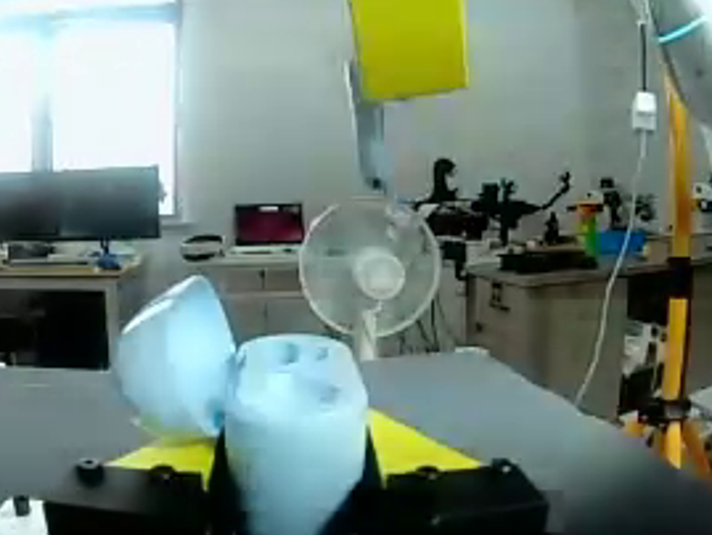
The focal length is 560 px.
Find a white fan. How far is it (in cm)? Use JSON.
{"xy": [369, 266], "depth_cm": 111.2}
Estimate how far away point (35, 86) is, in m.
2.776
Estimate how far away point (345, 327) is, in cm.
121.7
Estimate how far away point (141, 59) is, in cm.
281.7
